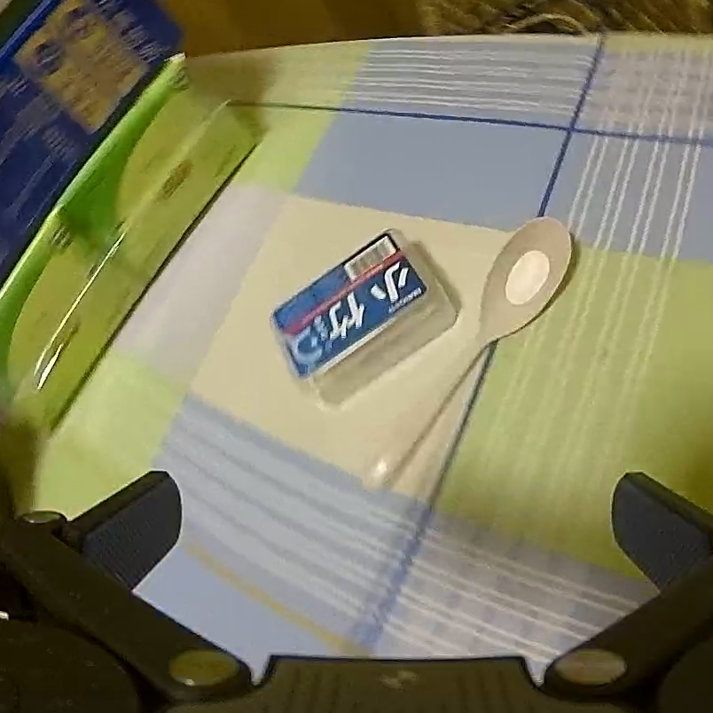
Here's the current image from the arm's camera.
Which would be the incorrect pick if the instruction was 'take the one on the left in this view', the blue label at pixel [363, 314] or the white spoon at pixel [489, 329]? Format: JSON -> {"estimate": "the white spoon"}
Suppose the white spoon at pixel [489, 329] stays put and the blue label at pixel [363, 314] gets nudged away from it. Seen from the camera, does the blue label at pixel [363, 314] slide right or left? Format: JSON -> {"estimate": "left"}
